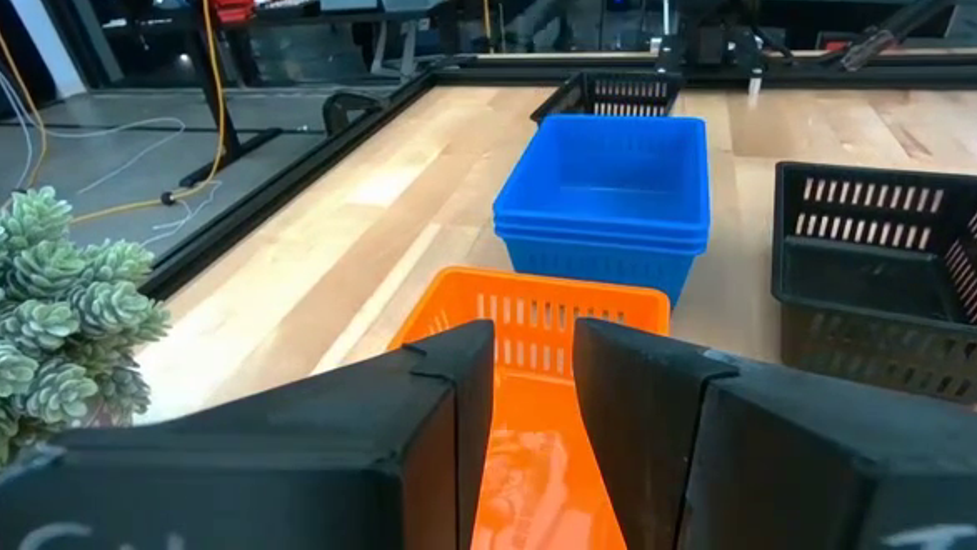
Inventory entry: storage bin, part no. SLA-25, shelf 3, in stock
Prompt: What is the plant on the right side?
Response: The plant is on the left side, and it looks like a cluster of succulents.

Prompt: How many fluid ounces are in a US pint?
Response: There are 16 US fluid ounces in a US pint.

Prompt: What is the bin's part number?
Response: The bin's part number is SLA-25.

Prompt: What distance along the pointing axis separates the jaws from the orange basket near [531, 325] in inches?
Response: The approach-axis offset between the TCP and the orange basket near [531, 325] is 6.9 inches.

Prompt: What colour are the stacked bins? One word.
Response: Blue

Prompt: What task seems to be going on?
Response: Reaching toward a basket with a gripper

